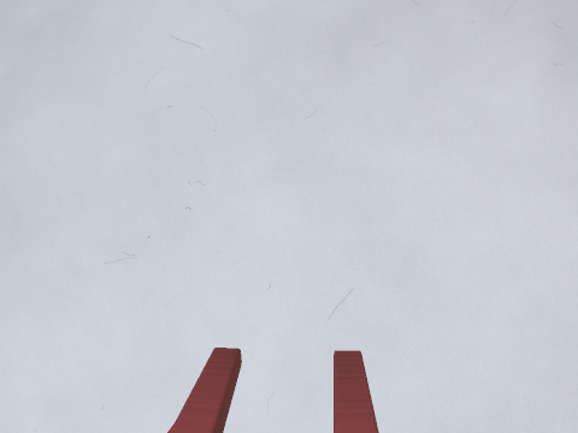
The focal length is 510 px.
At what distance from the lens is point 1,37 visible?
7.98 inches

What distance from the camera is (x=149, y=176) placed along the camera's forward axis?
6.77 inches

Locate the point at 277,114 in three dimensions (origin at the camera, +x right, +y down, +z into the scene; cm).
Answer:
(-0.4, -3.4, 16.9)

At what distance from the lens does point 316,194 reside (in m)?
0.161

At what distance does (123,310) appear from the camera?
0.533 feet

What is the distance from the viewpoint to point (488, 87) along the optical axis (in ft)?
0.521

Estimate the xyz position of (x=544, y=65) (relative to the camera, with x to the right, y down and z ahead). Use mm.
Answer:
(89, -52, 157)

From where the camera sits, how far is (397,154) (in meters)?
0.159

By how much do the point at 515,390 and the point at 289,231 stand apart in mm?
85

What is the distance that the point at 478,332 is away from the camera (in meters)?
0.142

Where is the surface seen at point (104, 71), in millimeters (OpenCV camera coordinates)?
(-73, -56, 186)

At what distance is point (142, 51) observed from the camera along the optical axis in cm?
18.5

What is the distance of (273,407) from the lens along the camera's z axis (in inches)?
5.81

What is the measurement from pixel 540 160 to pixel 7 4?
0.241 meters
